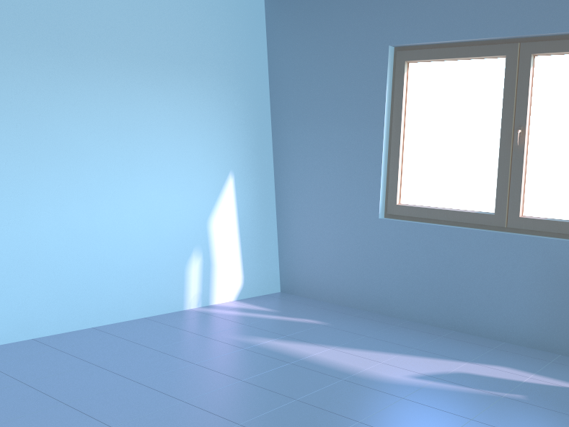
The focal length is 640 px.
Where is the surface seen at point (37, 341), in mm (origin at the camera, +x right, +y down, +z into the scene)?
(-1434, 742, 3766)

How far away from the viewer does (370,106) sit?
4735 mm

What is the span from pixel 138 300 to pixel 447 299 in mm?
2109

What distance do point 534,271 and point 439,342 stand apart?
2.47ft

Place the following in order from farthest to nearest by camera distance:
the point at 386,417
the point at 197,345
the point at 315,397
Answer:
the point at 197,345
the point at 315,397
the point at 386,417

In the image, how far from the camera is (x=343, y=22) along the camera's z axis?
15.9ft

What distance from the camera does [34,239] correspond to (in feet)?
12.3

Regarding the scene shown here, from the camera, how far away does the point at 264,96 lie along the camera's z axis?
17.4 feet

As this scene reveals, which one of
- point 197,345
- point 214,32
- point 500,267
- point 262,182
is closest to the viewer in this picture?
point 197,345

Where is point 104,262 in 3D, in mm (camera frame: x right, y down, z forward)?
(-1143, 310, 4114)

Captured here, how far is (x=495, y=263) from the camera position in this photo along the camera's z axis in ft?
13.7

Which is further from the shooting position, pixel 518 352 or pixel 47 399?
pixel 518 352

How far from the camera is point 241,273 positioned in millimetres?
5026

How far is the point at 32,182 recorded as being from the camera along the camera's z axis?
3.72m

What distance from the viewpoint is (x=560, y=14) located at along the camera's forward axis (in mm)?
3841

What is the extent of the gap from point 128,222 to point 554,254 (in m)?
2.72

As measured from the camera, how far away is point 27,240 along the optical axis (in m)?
3.73

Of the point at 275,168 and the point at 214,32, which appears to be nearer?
the point at 214,32

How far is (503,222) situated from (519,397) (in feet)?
4.41

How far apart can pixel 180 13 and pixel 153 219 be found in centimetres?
152

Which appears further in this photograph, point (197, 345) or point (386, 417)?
point (197, 345)

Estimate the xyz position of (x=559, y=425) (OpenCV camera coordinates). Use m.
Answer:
(1.24, 0.96, 2.87)

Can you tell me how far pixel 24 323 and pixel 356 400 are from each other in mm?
1997
